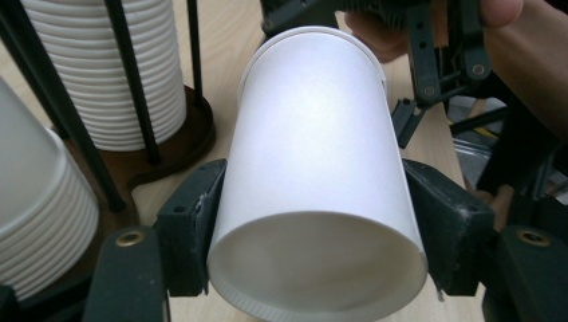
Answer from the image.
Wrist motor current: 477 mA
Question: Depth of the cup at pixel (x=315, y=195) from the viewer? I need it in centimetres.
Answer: 6.0 centimeters

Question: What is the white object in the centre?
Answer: cup

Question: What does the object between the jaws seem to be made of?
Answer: paper

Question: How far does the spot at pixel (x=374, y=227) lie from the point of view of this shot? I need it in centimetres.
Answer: 6.1 centimeters

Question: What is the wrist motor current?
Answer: 477 mA

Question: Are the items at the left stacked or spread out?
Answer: stacked

